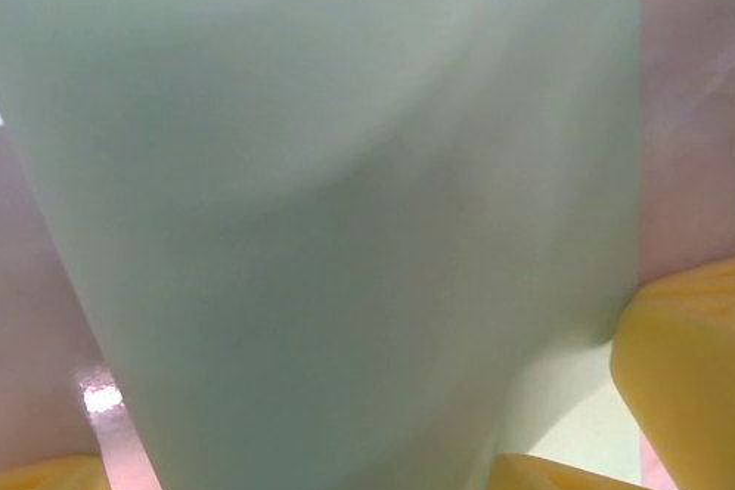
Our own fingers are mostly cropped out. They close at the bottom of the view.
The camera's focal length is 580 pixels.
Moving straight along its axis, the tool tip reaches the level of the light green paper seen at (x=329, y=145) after 0.005 metres.
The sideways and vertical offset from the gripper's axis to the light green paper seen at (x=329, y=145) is 0.004 metres right and 0.053 metres up.
